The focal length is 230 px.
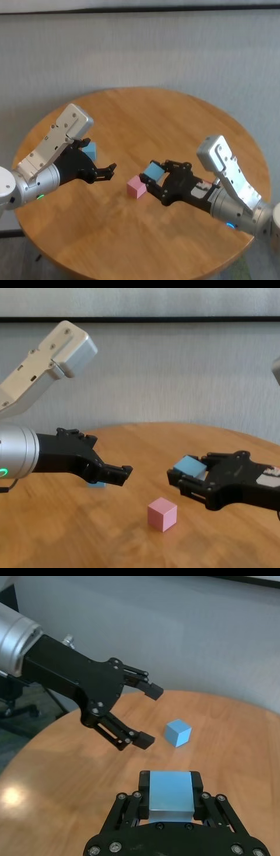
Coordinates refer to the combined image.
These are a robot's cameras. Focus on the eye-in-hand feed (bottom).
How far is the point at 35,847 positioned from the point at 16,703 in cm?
172.9

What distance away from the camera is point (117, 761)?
1.127 ft

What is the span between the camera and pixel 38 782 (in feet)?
0.99

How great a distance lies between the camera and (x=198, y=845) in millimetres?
99

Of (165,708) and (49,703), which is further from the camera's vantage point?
(49,703)

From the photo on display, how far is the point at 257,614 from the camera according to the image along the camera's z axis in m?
0.48

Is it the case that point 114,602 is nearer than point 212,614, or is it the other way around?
point 212,614

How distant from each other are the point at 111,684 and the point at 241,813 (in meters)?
0.23

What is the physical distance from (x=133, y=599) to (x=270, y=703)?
55.6 centimetres

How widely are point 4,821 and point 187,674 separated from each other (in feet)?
1.90

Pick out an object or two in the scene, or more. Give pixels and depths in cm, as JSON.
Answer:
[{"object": "light blue block", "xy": [170, 793], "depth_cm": 14.4}]

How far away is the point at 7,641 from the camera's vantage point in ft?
0.71

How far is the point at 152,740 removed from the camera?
0.24 metres

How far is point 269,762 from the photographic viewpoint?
36.9 centimetres

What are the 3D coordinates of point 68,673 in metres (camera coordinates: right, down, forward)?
(-0.070, -0.042, 0.232)

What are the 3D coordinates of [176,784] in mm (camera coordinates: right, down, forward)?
(23, 45, 149)

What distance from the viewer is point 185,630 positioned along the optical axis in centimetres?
65.0

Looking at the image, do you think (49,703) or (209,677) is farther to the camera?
(49,703)
